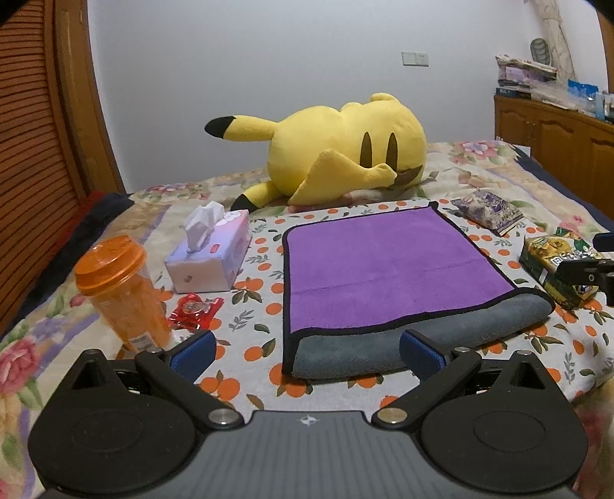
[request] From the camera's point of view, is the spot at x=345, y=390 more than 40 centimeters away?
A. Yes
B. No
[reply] B
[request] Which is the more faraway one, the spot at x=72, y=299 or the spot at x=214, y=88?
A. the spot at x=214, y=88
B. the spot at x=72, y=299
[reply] A
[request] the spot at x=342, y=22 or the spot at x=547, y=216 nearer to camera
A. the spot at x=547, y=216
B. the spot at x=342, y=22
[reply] A
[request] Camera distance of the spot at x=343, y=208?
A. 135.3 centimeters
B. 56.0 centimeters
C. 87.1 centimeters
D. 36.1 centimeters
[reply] B
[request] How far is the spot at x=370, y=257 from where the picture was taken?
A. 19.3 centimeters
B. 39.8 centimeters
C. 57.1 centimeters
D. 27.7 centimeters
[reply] B
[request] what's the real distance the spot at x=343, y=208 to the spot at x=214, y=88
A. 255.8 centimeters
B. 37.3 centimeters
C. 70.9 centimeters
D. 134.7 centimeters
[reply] D
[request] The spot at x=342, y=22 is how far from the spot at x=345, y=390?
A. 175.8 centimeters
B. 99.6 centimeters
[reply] A
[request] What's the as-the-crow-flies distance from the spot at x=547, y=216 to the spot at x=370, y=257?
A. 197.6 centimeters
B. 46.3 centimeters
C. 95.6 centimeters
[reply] B
